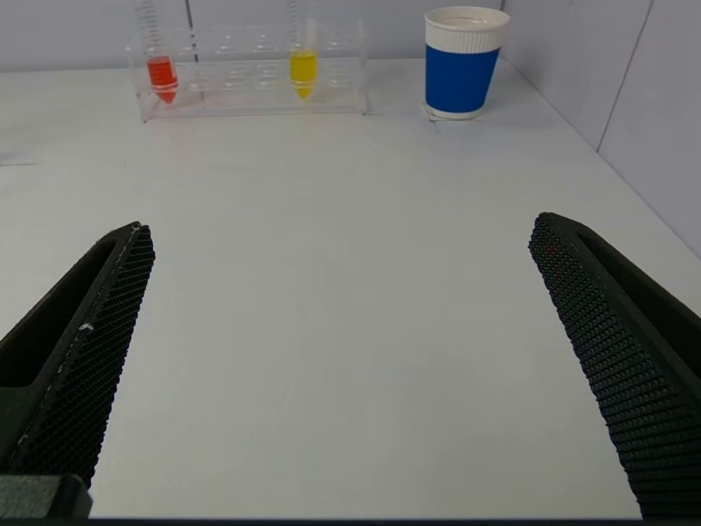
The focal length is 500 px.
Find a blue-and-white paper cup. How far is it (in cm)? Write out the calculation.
Pixel: (465, 28)
Opposite edges: (467, 6), (467, 118)
Span in pixels = 118 - 6 = 112 px
Real span ≈ 10.8 cm
Depth = focal length * real span / span in pixels = 500 * 10.8 / 112 = 48.2 cm
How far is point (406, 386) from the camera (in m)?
0.255
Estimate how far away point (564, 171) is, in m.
0.417
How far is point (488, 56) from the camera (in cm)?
45.7
